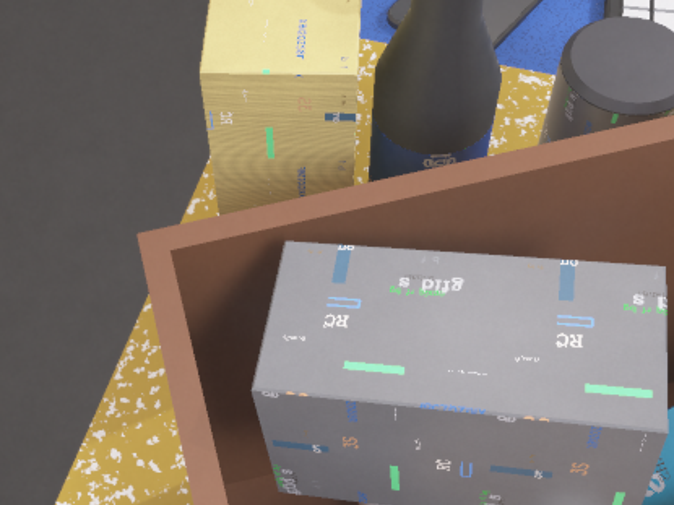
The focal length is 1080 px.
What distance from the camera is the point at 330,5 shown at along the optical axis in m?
0.46

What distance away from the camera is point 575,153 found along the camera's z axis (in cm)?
39.9

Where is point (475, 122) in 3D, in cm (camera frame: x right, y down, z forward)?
(6.4, -6.1, 52.3)

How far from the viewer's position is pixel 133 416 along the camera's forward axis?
1.897 ft

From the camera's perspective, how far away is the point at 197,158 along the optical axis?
1.89 metres

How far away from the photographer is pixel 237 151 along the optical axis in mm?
477

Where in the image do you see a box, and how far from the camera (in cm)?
(466, 382), 33.1 cm

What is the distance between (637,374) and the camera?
1.078ft

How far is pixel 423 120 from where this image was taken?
515 millimetres

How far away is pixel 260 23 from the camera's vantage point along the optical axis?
1.480ft
